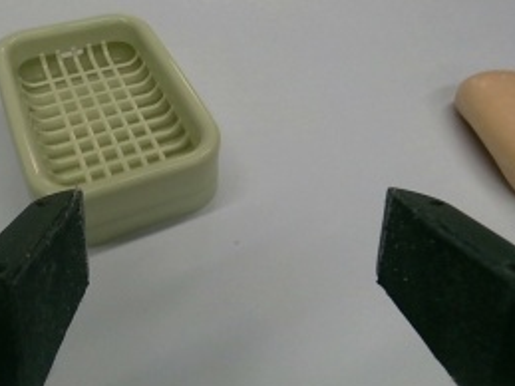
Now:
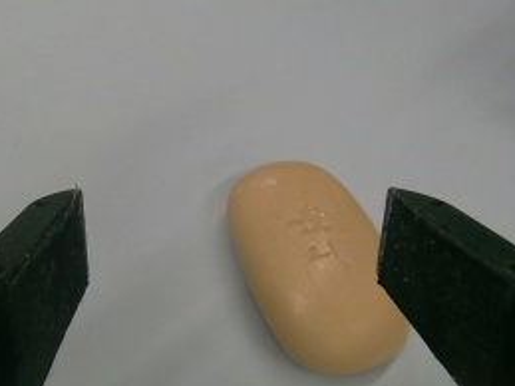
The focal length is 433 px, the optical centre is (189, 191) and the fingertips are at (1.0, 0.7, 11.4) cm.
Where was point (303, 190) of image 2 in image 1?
out of view
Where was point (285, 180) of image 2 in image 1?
[512, 77]
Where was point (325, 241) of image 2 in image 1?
out of view
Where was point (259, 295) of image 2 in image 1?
[495, 149]
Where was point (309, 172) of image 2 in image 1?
out of view
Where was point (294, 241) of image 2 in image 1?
out of view
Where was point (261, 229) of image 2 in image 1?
[499, 102]
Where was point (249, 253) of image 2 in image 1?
[488, 117]
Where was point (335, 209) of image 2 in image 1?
out of view
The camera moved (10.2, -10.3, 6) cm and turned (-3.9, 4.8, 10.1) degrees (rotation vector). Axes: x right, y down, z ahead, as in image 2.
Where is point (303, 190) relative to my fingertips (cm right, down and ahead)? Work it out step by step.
Match in image 1: out of view, so can't triangulate
Depth by eye ≈ 18.1 cm
Right of the camera = (x − centre x) × depth / focal length = (303 − 189) × 18.1 / 433 = 4.8 cm
Down from the camera = (y − centre y) × depth / focal length = (190 − 191) × 18.1 / 433 = 0.0 cm
From the fingertips = (right, down, depth) − fingertips = (4.8, 0.0, 18.1) − (1.0, 0.7, 11.4) = (3.8, -0.7, 6.7) cm
Between the fingers? no
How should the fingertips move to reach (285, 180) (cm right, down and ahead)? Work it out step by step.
Match in image 1: (512, 77)
Lens distortion: small
With the camera's turn undone = (512, 77) rotated by (3.9, -4.8, -10.1) degrees = (440, 2)
Shift in y = 2 − 180 = -178 px
Pixels from centre = 2 − 191 = -189 px
Depth = (focal length × move down − pixels from centre × move ahead) / shift = (433 × (-10.3) − (-189) × 6) / (-178) = (-4459.9 − (-1134)) / (-178) = -3325.9 / (-178) = 18.7 cm
Right of the camera = (x − centre x) × depth / focal length = (285 − 189) × 18.7 / 433 = 4.1 cm
Down from the camera = (y − centre y) × depth / focal length = (180 − 191) × 18.7 / 433 = -0.5 cm
From the fingertips = (right, down, depth) − fingertips = (4.1, -0.5, 18.7) − (1.0, 0.7, 11.4) = (3.1, -1.2, 7.3) cm
Between the fingers? no
